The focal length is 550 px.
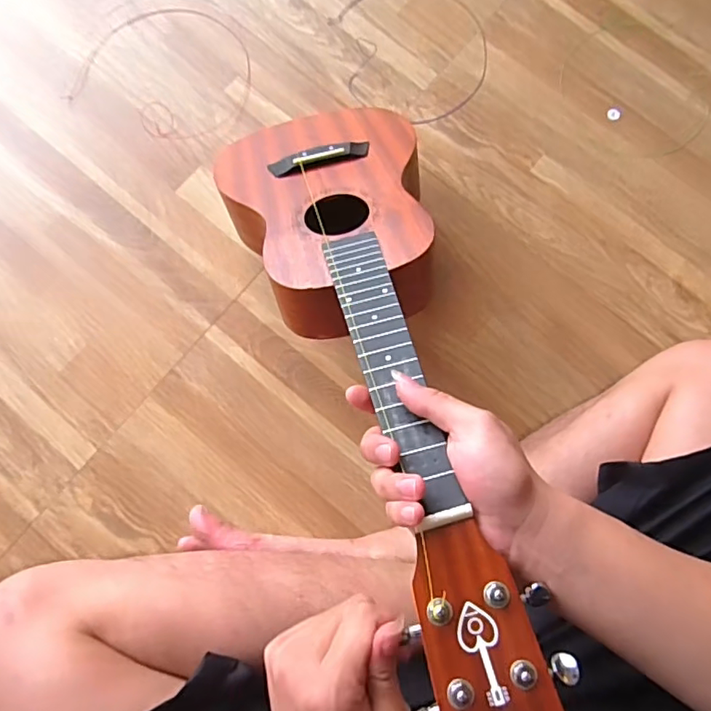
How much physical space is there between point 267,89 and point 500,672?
0.68 metres

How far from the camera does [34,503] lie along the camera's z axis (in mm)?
618

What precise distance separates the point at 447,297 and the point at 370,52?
318 millimetres

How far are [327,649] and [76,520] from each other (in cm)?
42.8

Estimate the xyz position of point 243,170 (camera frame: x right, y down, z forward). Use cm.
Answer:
(-11.1, -18.5, 56.4)

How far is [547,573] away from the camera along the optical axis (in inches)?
12.00

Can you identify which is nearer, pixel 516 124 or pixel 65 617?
pixel 65 617

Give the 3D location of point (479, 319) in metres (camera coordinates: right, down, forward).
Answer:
(0.146, -0.041, 0.631)

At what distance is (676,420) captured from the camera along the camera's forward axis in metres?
0.45

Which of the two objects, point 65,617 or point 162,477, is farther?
point 162,477

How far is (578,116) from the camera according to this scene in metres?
0.67

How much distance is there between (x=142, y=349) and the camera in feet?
2.10

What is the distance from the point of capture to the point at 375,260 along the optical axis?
45.3 cm

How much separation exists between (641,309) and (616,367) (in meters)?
0.08

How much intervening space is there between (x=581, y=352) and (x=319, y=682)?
0.47m

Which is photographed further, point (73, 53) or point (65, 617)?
point (73, 53)

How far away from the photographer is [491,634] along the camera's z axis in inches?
11.24

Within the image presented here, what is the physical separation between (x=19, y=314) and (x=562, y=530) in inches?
24.89

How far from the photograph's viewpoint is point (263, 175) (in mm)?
557

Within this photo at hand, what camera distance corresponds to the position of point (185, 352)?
63.8 cm

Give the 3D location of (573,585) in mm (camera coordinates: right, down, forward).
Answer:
(125, 131, 302)

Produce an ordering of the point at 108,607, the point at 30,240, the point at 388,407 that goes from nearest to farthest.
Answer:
the point at 388,407
the point at 108,607
the point at 30,240

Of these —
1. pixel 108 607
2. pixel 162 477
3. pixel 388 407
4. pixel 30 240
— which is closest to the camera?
pixel 388 407
